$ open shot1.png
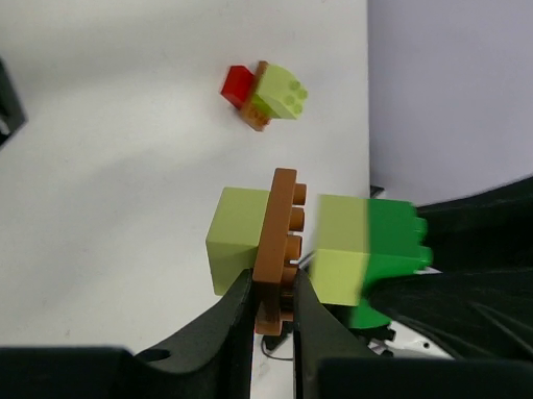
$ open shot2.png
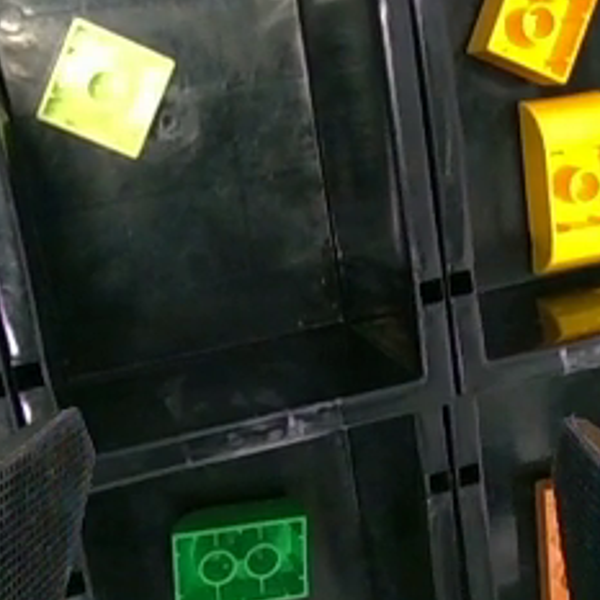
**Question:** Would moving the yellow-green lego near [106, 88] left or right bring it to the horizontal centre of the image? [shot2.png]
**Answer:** right

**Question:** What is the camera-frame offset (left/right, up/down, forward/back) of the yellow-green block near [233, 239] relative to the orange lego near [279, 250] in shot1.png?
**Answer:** 0.016 m to the left, 0.004 m up, 0.004 m forward

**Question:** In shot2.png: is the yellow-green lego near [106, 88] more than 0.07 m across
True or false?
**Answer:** false

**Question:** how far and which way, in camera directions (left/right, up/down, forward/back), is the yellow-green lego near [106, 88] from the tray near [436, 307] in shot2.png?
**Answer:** 0.098 m to the left, 0.066 m up, 0.012 m forward

